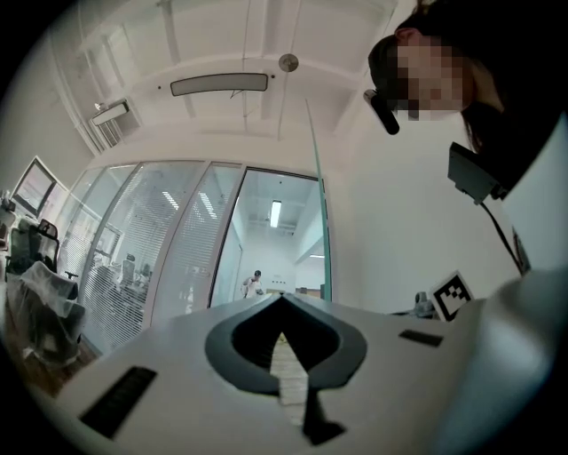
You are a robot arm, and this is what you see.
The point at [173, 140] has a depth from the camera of 153.7 cm.
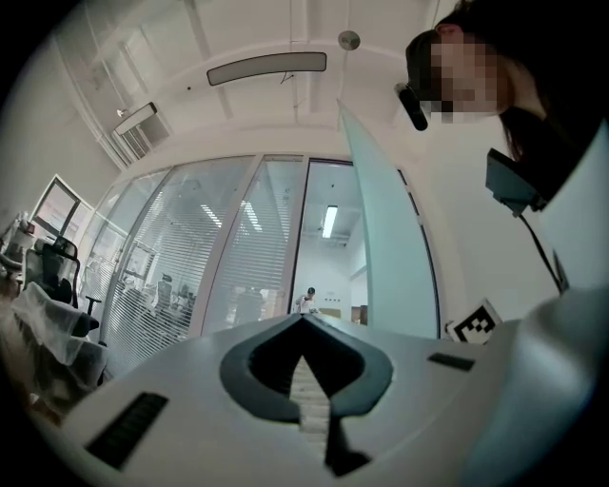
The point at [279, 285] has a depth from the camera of 72.8 cm.
